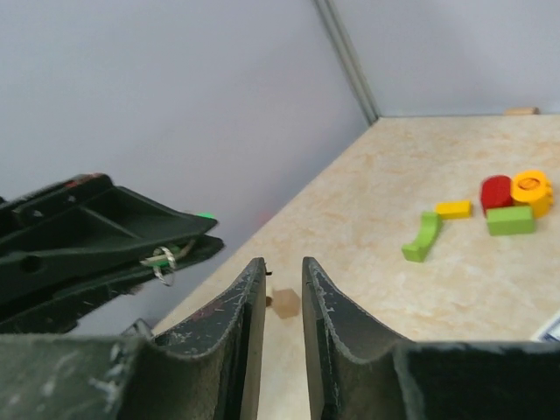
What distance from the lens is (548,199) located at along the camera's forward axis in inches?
17.96

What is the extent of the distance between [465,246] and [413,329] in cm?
13.9

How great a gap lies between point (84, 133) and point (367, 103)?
2.110ft

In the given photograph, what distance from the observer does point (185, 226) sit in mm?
182

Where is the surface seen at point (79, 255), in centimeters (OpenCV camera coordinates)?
(-8.9, 2.0, 17.1)

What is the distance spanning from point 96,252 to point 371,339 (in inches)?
5.58

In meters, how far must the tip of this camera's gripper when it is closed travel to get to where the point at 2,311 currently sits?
0.127

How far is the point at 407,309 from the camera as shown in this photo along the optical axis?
46.1cm

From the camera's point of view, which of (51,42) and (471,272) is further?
(51,42)

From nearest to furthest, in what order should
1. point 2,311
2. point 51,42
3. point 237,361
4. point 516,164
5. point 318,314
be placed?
1. point 237,361
2. point 318,314
3. point 2,311
4. point 516,164
5. point 51,42

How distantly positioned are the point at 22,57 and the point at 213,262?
0.484m

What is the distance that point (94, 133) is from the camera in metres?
0.661

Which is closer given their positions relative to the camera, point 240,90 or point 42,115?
point 42,115

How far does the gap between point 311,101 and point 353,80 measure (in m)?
0.127

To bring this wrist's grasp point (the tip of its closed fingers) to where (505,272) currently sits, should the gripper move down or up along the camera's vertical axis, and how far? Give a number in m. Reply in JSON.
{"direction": "down", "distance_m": 0.052}

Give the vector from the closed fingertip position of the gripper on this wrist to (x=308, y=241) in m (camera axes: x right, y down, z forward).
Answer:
(0.050, 0.034, 0.532)

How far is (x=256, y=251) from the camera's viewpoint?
2.439 ft

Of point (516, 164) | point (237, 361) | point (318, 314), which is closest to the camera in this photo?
point (237, 361)

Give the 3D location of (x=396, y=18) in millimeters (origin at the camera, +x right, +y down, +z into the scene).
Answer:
(233, -380, 742)

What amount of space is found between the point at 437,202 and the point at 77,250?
0.534 metres

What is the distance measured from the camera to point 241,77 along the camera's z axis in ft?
2.569

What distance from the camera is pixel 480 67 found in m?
0.680

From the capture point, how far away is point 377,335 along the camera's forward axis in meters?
0.075

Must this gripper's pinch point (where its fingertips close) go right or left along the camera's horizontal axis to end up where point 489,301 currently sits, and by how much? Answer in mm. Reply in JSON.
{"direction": "right", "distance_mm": 234}

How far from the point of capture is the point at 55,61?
615 millimetres

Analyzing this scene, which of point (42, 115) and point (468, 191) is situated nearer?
point (468, 191)

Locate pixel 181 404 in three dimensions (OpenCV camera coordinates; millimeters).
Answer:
(-11, 21, 41)
